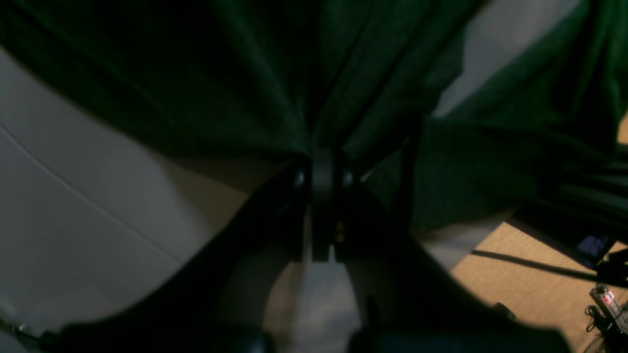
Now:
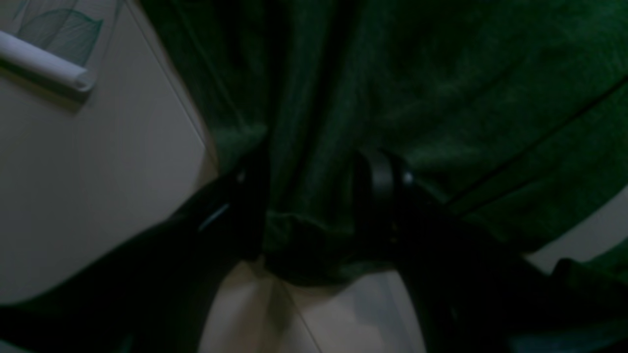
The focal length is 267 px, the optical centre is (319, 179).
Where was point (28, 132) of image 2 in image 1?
out of view
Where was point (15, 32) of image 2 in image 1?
out of view
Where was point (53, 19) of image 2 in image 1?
out of view
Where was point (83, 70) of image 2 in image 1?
out of view
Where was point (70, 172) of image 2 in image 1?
out of view
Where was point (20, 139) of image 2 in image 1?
out of view
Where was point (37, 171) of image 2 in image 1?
out of view
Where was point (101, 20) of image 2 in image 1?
out of view
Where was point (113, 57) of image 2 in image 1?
out of view
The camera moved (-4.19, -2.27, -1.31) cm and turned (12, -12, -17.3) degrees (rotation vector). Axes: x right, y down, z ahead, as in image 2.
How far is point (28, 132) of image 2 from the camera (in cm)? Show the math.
Same point in image 1: out of view, so can't triangulate
Estimated depth ≈ 18.5 cm
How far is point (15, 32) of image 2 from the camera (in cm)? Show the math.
Same point in image 1: out of view, so can't triangulate
Estimated depth ≈ 18.5 cm
